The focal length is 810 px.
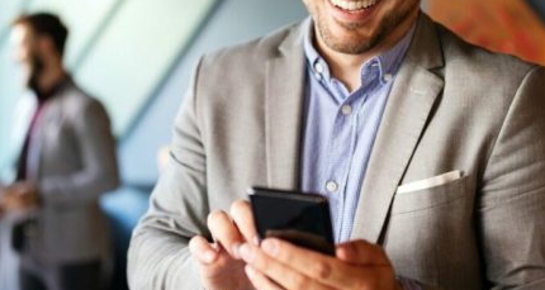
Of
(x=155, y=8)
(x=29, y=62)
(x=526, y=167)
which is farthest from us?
(x=155, y=8)

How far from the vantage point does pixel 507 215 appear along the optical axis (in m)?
1.16

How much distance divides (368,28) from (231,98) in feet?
0.92

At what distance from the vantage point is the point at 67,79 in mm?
3604

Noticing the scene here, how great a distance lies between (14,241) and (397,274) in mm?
2709

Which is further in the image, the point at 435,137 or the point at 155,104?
the point at 155,104

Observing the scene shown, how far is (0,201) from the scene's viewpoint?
3530 mm

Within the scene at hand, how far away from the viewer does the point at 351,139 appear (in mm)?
1299

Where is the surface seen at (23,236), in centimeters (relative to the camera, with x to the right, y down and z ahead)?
(-110, 40, 357)

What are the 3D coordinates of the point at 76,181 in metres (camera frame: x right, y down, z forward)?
(-0.85, 0.16, 3.51)

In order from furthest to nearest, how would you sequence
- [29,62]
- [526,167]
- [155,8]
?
[155,8]
[29,62]
[526,167]

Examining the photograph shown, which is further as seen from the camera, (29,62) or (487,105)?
(29,62)

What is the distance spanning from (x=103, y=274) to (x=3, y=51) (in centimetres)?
194

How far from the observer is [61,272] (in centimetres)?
357

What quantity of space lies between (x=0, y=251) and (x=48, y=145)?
1388mm

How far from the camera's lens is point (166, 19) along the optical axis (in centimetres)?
470

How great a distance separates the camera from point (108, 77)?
487cm

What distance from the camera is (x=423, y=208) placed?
1.19 m

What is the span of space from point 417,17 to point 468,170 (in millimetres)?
297

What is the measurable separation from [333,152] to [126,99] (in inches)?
144

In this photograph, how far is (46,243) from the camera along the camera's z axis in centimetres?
356

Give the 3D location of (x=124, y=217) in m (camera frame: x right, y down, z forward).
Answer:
(-0.85, 0.41, 4.66)

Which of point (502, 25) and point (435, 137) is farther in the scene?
point (502, 25)
